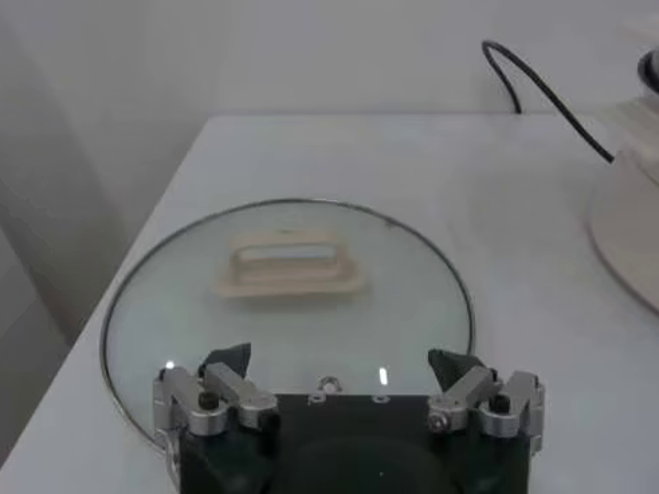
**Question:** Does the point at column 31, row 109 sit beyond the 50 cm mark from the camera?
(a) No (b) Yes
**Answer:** b

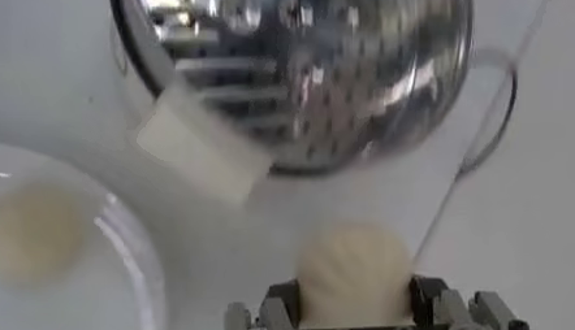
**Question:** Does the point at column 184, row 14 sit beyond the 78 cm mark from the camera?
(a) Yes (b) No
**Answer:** b

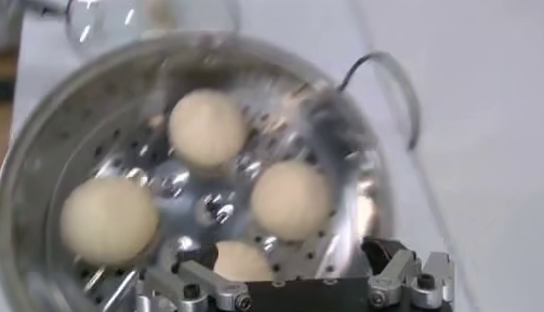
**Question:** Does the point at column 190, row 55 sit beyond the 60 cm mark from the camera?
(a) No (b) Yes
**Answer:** a

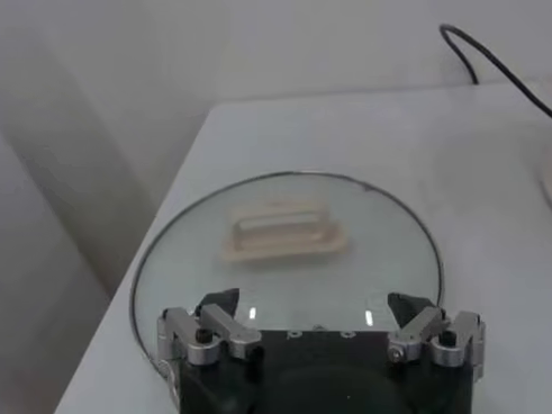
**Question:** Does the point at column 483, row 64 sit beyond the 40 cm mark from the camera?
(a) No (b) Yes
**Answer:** b

